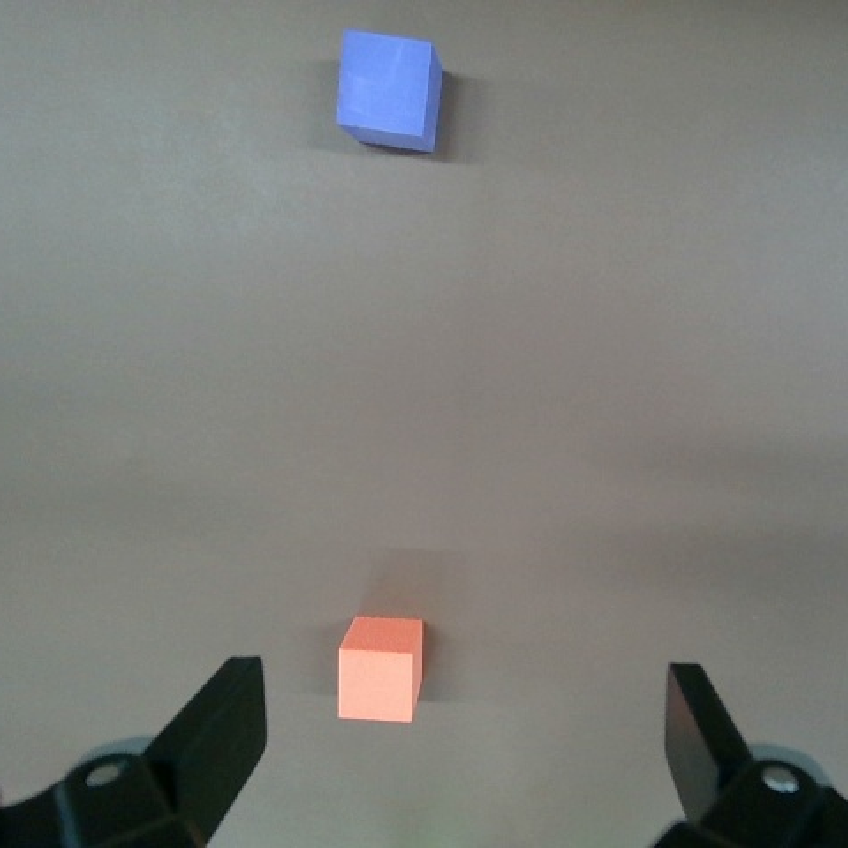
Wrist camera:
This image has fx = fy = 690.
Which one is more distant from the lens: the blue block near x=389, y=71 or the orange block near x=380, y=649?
orange block
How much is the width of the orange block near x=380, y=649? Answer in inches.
2.6
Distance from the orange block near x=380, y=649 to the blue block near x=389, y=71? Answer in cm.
43.3
